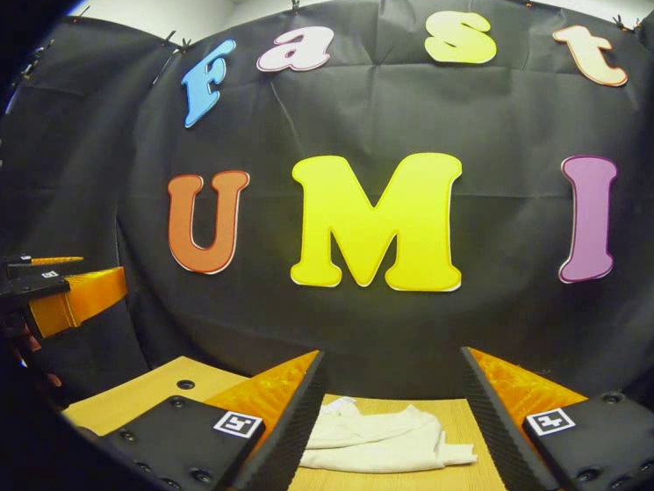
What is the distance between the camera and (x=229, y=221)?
0.671 meters

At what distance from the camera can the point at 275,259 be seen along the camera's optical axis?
62.6 centimetres

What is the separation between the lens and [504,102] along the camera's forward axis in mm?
451

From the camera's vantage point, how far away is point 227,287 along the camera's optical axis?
0.684m

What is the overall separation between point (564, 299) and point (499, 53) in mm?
704

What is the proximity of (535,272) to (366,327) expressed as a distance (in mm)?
372

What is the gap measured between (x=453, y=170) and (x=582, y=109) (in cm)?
40.2

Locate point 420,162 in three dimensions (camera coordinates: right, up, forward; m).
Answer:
(0.176, 0.183, 0.504)

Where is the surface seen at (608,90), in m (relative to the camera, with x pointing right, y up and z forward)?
(0.684, 0.452, 0.325)

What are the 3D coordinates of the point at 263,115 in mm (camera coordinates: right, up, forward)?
(-179, 364, 638)

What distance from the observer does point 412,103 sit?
52.1 centimetres

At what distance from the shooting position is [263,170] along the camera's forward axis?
0.633 metres

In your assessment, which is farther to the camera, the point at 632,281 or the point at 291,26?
the point at 291,26

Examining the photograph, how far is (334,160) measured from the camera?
1.850 feet

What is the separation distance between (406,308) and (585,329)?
0.436 meters

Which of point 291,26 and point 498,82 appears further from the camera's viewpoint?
point 291,26

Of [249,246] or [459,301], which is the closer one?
[459,301]

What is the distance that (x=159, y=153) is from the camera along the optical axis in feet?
2.574

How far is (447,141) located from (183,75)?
1009mm

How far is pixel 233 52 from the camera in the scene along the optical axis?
0.702 metres

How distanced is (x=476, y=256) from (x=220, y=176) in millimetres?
640
